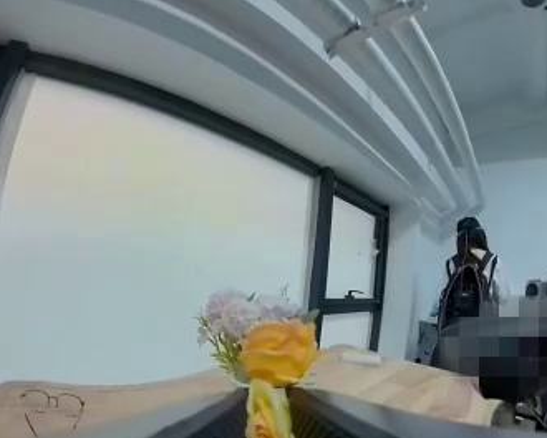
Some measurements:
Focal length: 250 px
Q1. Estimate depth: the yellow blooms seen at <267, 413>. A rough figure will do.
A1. About 3 inches.

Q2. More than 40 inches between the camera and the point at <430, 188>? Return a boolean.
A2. True

